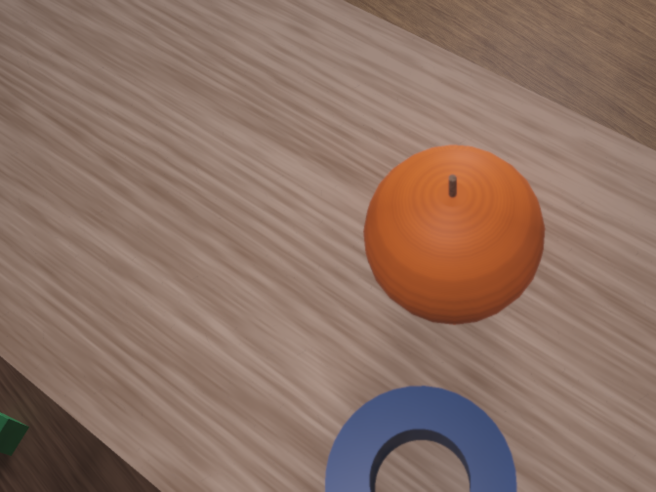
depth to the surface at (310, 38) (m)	0.34
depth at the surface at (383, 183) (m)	0.25
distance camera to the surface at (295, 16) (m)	0.35
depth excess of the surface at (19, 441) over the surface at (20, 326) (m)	0.46
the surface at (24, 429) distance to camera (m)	0.76
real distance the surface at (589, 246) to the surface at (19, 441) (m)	0.66
